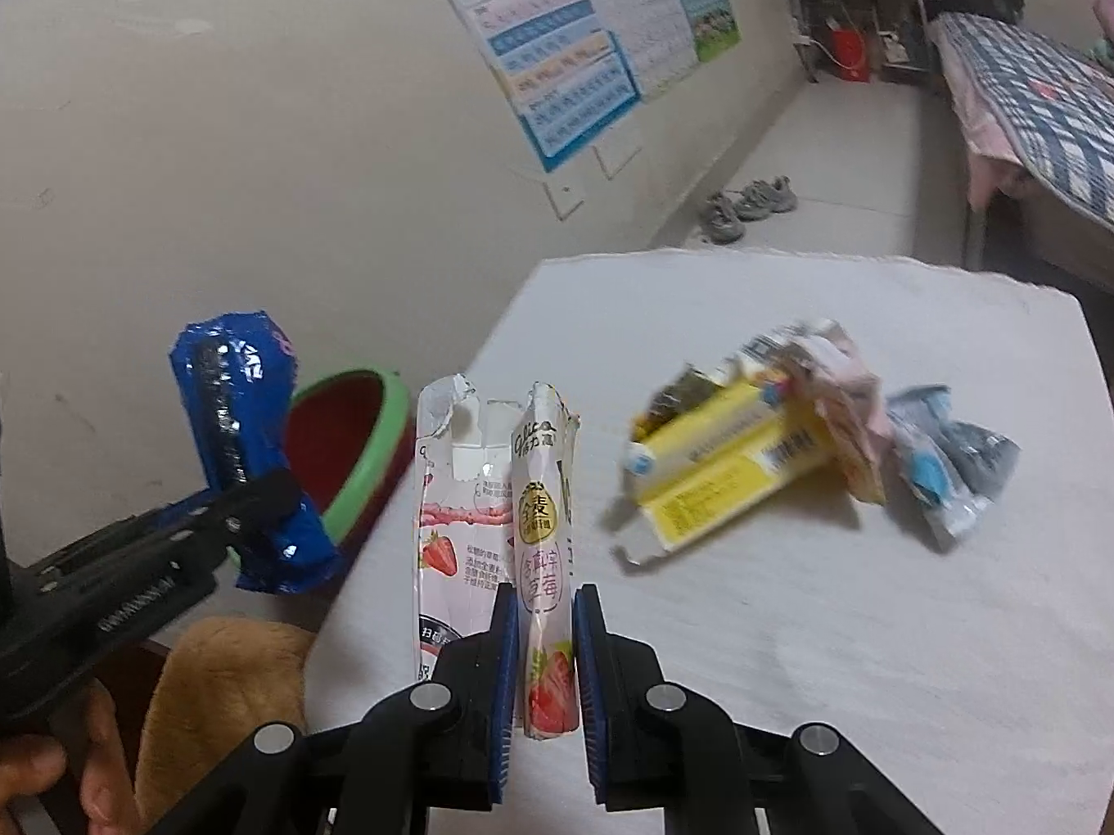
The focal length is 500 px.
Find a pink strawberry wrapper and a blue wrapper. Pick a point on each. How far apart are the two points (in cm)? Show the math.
Pink strawberry wrapper: pixel (543, 438), depth ≈ 12.6 cm
Blue wrapper: pixel (235, 363), depth ≈ 17.2 cm
Gap in the image plane ≈ 13.0 cm
Depth gap = 17.2 − 12.6 = 4.6 cm
Straight-line distance = √(gap in the image plane² + depth gap²) = √(13.0² + 4.6²) = 13.8 cm
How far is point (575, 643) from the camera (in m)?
0.105
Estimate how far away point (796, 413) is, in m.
0.253
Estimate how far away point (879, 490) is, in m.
0.213
